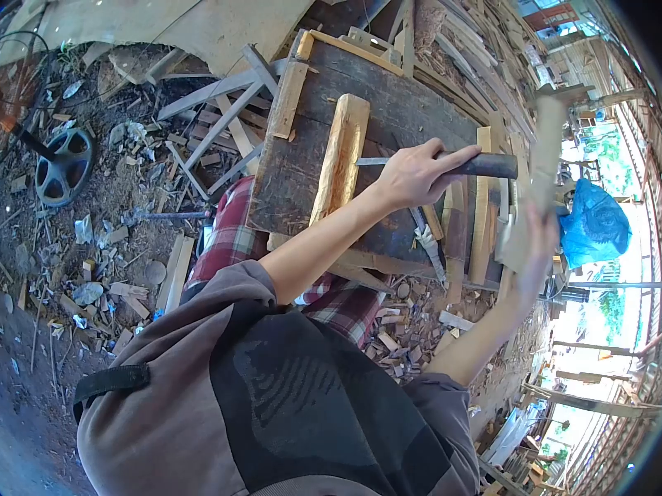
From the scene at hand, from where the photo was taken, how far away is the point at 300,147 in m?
0.383

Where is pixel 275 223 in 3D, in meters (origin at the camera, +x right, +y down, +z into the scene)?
(-0.084, -0.037, 0.376)

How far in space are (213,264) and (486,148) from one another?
71.8 cm

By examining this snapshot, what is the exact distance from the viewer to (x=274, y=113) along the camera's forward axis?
14.09 inches

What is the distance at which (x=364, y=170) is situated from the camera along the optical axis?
0.432 metres

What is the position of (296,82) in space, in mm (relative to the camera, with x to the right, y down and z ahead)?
(-52, -284, 364)

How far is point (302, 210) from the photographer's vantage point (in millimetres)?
391

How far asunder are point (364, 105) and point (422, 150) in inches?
6.54

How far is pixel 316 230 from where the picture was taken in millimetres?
340

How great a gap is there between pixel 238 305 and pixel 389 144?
394 mm

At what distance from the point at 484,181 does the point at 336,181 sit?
40.2 cm

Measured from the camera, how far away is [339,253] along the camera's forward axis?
0.349 meters

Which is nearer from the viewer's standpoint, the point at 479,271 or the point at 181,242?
the point at 479,271

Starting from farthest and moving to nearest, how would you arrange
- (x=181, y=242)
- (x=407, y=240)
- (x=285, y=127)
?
(x=181, y=242)
(x=407, y=240)
(x=285, y=127)

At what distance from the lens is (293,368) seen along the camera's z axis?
0.646 feet

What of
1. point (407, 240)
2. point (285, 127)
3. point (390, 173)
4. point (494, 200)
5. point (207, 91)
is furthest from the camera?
point (207, 91)

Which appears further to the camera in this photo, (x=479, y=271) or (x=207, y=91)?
(x=207, y=91)

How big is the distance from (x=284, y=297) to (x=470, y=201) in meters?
0.487

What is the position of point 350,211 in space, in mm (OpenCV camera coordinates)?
(27, -49, 341)

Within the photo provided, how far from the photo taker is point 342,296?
637mm

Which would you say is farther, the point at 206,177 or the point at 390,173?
the point at 206,177

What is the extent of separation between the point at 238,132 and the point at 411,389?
102.6 centimetres

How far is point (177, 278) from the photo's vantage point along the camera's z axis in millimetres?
874
